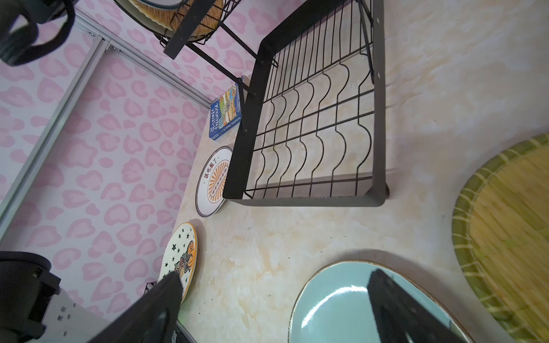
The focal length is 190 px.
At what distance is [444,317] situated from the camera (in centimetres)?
16.7

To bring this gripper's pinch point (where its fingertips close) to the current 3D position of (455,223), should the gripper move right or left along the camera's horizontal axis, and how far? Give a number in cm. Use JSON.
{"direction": "right", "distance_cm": 17.4}

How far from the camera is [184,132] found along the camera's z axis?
842mm

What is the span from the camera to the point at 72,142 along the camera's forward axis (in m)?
0.601

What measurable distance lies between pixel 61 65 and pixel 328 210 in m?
0.877

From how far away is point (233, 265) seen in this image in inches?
16.04

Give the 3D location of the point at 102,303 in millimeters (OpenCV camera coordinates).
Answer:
(-554, 397, 623)

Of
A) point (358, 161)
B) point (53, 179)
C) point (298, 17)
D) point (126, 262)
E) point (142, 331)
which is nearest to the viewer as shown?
point (142, 331)

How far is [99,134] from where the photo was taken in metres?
0.646

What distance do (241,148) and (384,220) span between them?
0.989 feet

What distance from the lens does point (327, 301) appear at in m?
0.244

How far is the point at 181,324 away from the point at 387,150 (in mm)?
574

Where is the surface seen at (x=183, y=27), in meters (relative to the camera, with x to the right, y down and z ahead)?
(-0.125, -0.191, 0.269)

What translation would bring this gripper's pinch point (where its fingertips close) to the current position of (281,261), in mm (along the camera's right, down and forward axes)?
(15, 92, 232)

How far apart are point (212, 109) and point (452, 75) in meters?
0.664

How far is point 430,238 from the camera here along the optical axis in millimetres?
205

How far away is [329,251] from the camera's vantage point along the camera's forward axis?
0.275 meters

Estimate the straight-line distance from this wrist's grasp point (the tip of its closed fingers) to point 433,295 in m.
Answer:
0.197

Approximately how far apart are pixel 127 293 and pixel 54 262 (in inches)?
9.00

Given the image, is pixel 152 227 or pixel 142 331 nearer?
pixel 142 331

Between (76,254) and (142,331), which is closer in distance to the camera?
(142,331)

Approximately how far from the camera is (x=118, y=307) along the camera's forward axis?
648 millimetres

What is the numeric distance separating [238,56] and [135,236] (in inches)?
27.54

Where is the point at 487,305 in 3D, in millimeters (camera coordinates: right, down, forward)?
(170, 99, 152)

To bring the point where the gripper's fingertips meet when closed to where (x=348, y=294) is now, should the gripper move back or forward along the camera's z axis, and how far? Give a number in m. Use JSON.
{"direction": "forward", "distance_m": 0.136}

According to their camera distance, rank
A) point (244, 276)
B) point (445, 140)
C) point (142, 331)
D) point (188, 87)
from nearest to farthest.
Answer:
point (142, 331), point (445, 140), point (244, 276), point (188, 87)

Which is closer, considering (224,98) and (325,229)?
(325,229)
